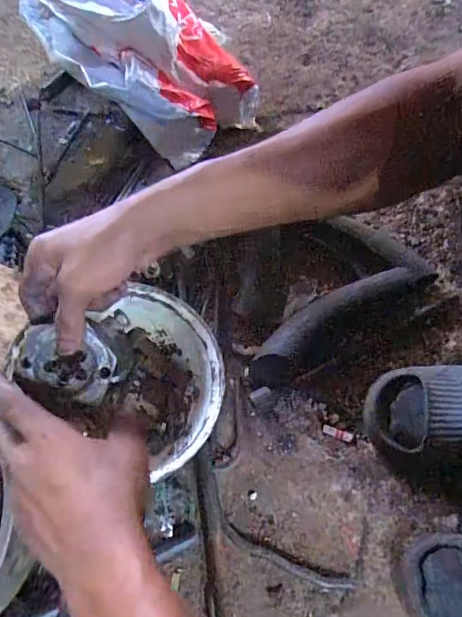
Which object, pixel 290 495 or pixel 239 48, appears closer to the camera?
pixel 290 495

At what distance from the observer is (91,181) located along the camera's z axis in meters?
0.74

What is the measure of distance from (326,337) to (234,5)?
87.2 centimetres

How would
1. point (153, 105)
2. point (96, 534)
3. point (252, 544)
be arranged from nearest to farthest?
point (96, 534)
point (252, 544)
point (153, 105)

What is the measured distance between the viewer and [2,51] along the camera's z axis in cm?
99.2

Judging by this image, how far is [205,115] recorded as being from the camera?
0.72 m

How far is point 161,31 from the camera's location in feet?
2.03

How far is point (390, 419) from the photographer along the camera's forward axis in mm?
523

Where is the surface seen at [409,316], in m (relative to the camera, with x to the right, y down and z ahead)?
(0.231, 0.010, 0.598)

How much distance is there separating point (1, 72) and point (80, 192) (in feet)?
1.58

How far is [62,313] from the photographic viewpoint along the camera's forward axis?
0.32 metres

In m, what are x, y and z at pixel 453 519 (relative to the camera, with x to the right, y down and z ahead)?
(0.223, 0.211, 0.482)

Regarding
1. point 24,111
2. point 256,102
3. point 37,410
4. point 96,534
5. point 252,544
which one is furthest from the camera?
point 24,111

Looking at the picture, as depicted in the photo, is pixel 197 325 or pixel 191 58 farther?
pixel 191 58

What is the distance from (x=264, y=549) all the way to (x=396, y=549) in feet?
0.44

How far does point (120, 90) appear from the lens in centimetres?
61.7

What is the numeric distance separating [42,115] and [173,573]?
805 mm

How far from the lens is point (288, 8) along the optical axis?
38.64 inches

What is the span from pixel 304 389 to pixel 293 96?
57.3 centimetres

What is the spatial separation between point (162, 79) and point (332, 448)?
21.94 inches

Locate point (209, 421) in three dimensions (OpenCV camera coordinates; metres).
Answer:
(-0.022, 0.112, 0.455)

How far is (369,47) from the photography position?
2.880 feet

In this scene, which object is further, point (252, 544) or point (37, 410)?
point (252, 544)
